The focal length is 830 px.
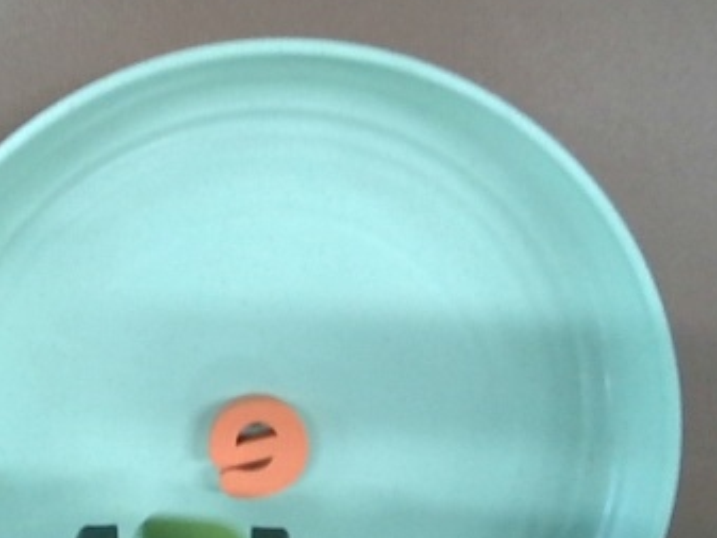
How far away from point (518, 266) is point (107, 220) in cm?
10.4

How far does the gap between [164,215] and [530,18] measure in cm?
10.9

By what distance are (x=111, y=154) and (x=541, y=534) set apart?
0.494ft

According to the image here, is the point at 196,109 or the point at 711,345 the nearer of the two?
the point at 196,109

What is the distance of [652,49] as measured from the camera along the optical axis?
232mm

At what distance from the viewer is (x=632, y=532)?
0.22 m

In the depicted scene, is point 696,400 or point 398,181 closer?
point 398,181

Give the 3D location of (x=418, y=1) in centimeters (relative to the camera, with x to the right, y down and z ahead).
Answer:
(1.5, -6.9, 21.6)

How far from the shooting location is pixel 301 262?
0.21 metres

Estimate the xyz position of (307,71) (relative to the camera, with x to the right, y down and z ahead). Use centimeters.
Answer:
(-1.2, -4.6, 19.1)

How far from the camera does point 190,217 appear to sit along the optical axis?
202 mm

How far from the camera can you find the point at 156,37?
0.663 feet

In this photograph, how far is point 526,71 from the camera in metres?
0.23

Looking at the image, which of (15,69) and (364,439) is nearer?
(15,69)

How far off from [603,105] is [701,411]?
0.09 metres

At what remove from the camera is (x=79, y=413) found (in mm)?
201

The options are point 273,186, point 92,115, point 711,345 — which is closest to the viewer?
point 92,115

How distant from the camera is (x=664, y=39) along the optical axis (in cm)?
23.3

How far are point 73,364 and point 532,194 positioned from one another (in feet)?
0.40

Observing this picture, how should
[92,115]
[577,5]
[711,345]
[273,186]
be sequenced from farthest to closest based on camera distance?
[711,345] > [577,5] > [273,186] > [92,115]

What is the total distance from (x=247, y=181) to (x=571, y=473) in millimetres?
115

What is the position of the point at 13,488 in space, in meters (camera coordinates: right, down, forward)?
(-0.087, 0.056, 0.199)

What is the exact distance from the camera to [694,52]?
23.5 centimetres
